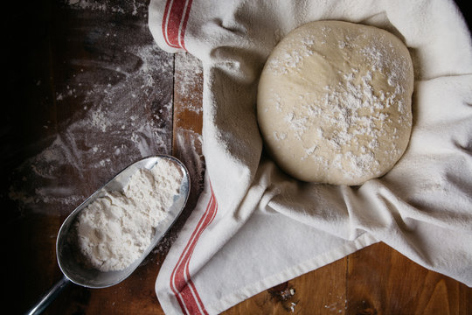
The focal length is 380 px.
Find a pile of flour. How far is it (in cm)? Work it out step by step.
Location: (127, 218)
Endpoints: (86, 262), (177, 165)
Size in the image = √((177 − 86)² + (262 − 165)²) = 133 px
Actual size ≈ 18.2 cm
Distance = focal length × actual size ÷ size in the image = 380 × 18.2 ÷ 133 = 52.0 cm
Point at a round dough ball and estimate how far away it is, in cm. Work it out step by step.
Location: (336, 101)
Endpoints: (315, 180), (357, 24)
Size in the image = √((357 − 315)² + (180 − 24)²) = 162 px
Actual size ≈ 20.1 cm
Distance = focal length × actual size ÷ size in the image = 380 × 20.1 ÷ 162 = 47.1 cm
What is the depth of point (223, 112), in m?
0.472
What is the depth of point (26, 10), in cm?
55.8
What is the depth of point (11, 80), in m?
0.558
